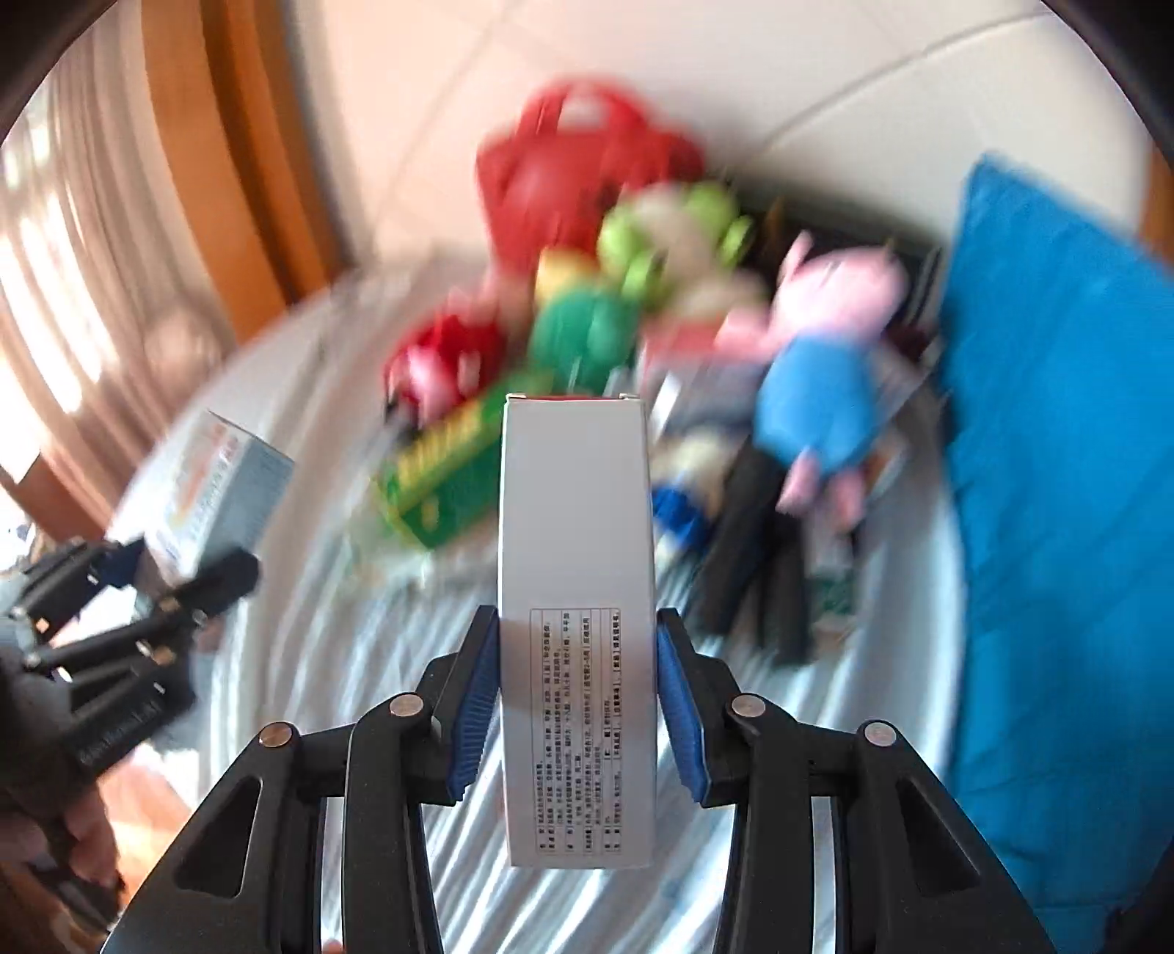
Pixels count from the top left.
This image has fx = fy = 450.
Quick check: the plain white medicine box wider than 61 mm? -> no
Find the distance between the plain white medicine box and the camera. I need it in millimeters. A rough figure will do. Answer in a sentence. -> Measured from the camera, the plain white medicine box is 108 mm away.
